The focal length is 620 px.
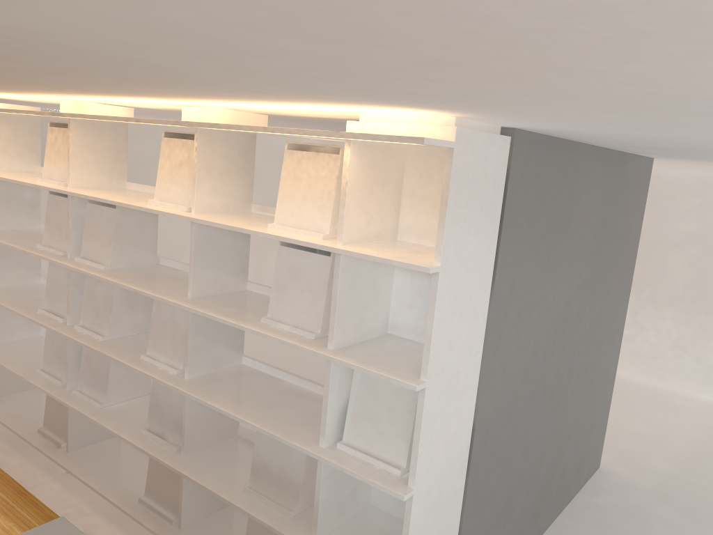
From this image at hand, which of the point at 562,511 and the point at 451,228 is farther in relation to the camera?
the point at 562,511

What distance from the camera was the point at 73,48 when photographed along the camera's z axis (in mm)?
945

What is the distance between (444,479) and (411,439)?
0.65ft

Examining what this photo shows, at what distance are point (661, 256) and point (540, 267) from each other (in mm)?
3413

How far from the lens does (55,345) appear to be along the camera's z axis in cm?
315

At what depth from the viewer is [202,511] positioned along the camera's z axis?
2.63m

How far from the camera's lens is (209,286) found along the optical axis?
2441mm

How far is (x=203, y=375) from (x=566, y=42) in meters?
2.18

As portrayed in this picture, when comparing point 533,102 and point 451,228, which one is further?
point 451,228

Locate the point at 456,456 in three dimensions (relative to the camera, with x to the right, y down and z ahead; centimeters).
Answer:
(32, 61, 198)

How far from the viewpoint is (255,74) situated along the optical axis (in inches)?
42.0

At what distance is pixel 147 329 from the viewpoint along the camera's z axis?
297 cm

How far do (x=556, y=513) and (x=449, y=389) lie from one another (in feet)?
5.51

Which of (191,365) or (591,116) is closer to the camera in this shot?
(591,116)

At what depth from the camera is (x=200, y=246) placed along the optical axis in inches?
93.1

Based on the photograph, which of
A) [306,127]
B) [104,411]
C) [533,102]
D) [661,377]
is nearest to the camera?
[533,102]

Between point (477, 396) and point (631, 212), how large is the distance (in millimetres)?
1680

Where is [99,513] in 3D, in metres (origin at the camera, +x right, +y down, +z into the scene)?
(-1.17, 1.12, 2.81)

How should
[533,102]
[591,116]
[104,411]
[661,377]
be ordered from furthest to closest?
[661,377]
[104,411]
[591,116]
[533,102]

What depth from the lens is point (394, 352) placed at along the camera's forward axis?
1954 millimetres

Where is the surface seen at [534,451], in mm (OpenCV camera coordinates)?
(753, 779, 2612)

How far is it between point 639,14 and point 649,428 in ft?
14.7

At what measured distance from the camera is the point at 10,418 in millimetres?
3379
